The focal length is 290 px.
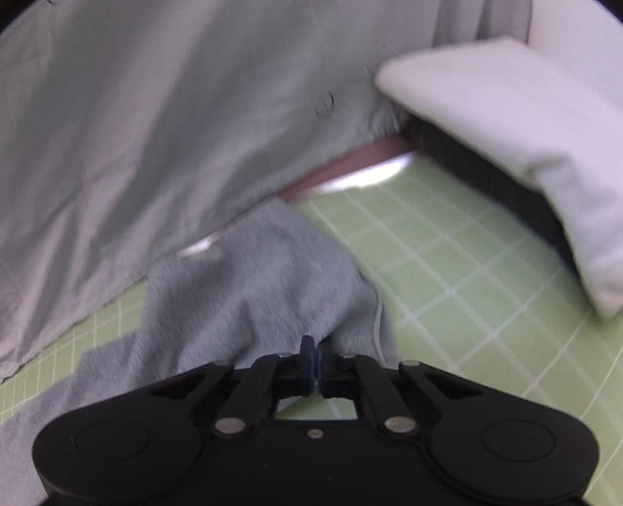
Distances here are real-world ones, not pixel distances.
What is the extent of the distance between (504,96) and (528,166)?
0.076 m

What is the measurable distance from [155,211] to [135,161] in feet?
0.185

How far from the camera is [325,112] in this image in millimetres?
269

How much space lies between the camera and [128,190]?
226 millimetres

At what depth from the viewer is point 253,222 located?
28.1cm

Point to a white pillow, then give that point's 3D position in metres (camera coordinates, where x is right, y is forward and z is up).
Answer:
(518, 128), at (0.140, 0.147, 0.097)

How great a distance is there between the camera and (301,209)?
29.6cm

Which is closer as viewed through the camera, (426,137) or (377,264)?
(377,264)

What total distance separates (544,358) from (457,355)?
69mm

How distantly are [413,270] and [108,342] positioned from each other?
0.931ft

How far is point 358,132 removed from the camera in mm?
295

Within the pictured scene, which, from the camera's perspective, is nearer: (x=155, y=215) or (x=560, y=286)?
(x=560, y=286)

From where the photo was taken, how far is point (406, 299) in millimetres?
203

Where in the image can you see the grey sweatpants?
[256,284]

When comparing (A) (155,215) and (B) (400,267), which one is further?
(A) (155,215)

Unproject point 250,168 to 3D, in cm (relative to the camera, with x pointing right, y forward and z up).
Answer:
(-6.5, 26.7, 9.8)

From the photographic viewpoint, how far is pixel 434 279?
0.209m

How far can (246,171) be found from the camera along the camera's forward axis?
10.53 inches

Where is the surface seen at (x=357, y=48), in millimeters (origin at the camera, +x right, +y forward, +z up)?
(42, 232, 227)
